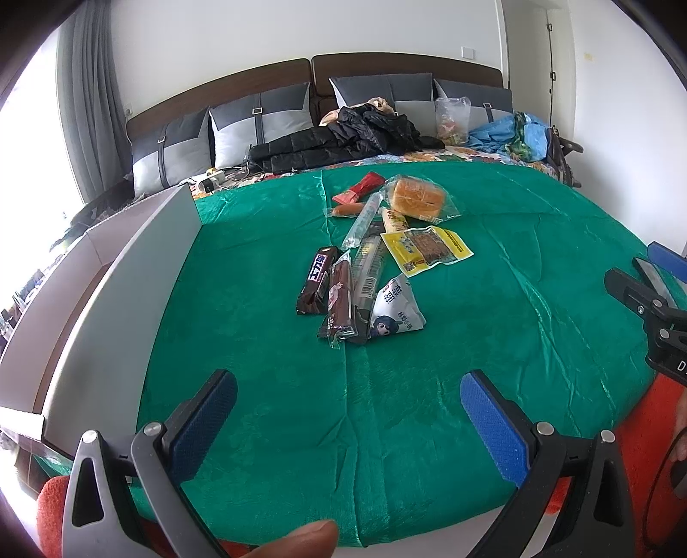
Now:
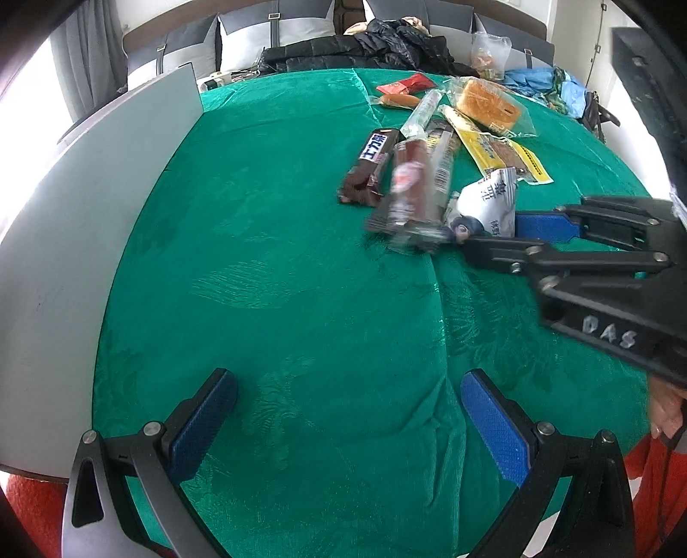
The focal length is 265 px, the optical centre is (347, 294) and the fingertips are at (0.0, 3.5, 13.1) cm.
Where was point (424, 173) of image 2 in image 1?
[342, 292]
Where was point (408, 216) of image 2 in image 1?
[331, 326]
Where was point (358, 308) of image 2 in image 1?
[298, 379]
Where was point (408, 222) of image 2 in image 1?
[332, 330]
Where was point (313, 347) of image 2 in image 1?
[272, 400]
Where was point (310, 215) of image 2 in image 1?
[277, 322]
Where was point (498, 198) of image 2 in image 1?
[398, 298]
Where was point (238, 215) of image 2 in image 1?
[231, 321]
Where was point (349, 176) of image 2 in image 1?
[301, 294]
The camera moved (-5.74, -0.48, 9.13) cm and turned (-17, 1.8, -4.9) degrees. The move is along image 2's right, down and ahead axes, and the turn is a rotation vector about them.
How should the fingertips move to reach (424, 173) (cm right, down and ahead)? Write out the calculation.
Same point in image 1: (342, 292)
Lens distortion: too large to triangulate
Depth by eye: about 15.1 cm
Right of the camera: about 4.9 cm
Down from the camera: about -7.7 cm
From the fingertips = (right, down, depth) - fingertips = (4.9, -7.7, 15.1) - (0.0, 3.5, 13.1) = (4.9, -11.2, 2.0) cm
Between the fingers? no
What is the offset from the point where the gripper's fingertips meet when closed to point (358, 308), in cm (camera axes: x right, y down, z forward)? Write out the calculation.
Same point in image 1: (298, 379)
Lens distortion: small
With the camera's turn undone = (298, 379) rotated by (17, -1.8, 4.9) degrees = (288, 293)
Disparity in x = 288 - 358 = -70 px
Pixels from centre = 288 - 347 = -59 px
Depth = (focal length * move right - pixels from centre * move ahead) / disparity = (265 * (-5.74) - (-59) * 9.13) / (-70) = (-1521.1 - (-538.67)) / (-70) = -982.43 / (-70) = 14.0 cm
Right of the camera = (x - centre x) * depth / focal length = (358 - 347) * 14.0 / 265 = 0.6 cm
Down from the camera = (y - centre y) * depth / focal length = (308 - 294) * 14.0 / 265 = 0.7 cm
From the fingertips = (right, down, depth) - fingertips = (0.6, 0.7, 14.0) - (0.0, 3.5, 13.1) = (0.6, -2.8, 0.9) cm
Between the fingers? no
